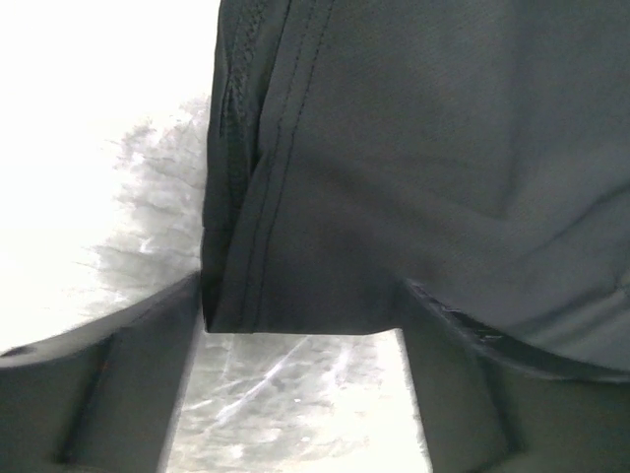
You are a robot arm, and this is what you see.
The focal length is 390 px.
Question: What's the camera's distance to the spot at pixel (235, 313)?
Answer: 15.8 cm

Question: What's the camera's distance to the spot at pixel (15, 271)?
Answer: 13.4 cm

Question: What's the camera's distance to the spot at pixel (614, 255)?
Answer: 21.4 cm

